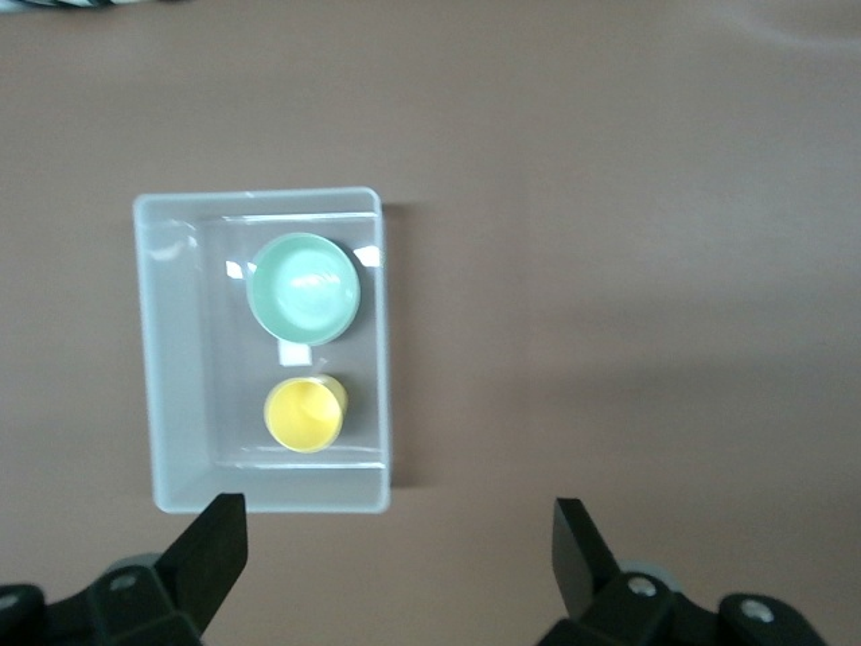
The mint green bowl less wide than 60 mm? no
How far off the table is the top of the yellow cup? Its top is 76 mm up.
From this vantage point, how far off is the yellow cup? 581 mm.
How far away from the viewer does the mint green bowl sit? Depth: 609 mm.
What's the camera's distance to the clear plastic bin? About 621 mm.
